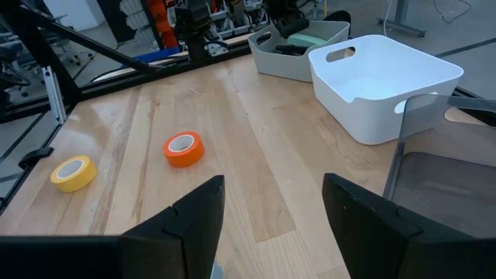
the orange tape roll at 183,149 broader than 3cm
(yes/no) Yes.
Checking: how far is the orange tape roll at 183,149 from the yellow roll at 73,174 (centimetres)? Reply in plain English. The 3D distance between the orange tape roll at 183,149 and the yellow roll at 73,174 comes to 17.9cm.
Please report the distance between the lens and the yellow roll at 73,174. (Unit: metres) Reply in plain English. From where the picture was taken, the yellow roll at 73,174 is about 0.388m away.
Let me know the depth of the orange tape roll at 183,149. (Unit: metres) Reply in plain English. Along the camera's viewing axis, the orange tape roll at 183,149 is 0.383m out.
